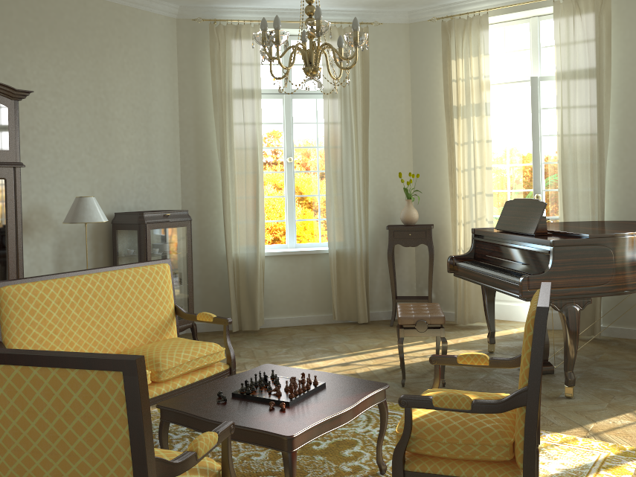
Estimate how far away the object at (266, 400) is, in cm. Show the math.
Opposite edges: (232, 397), (325, 384)
Physical size ≈ 50.6 cm
Apparent size = √((325 − 232)² + (397 − 384)²) = 94 px
Focal length ≈ 660 px
Depth = focal length × physical size / apparent size = 660 × 50.6 / 94 = 355.3 cm
